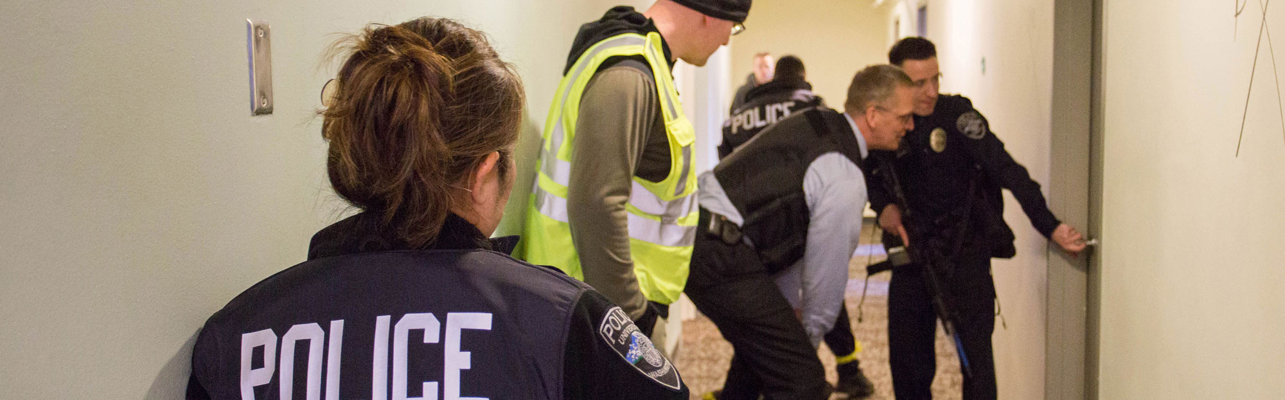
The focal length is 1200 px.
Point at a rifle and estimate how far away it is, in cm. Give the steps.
Position in the image: (922, 260)
Endpoints: (874, 157), (969, 375)
Size in the image = √((969 − 874)² + (375 − 157)²) = 238 px
Actual size ≈ 67.2 cm
Distance = focal length × actual size / size in the image = 1200 × 67.2 / 238 = 338.8 cm
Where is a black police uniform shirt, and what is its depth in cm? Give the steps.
Position in the image: (958, 177)
Endpoints: (902, 141), (1051, 234)
Size in the image = √((1051 − 902)² + (234 − 141)²) = 176 px
Actual size ≈ 49.8 cm
Distance = focal length × actual size / size in the image = 1200 × 49.8 / 176 = 339.5 cm
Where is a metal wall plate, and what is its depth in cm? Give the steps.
Position in the image: (259, 65)
Endpoints: (257, 19), (261, 114)
Size in the image = √((261 − 257)² + (114 − 19)²) = 95 px
Actual size ≈ 12.9 cm
Distance = focal length × actual size / size in the image = 1200 × 12.9 / 95 = 162.9 cm
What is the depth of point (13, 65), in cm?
129.4
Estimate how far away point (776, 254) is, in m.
3.041
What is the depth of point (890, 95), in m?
3.088
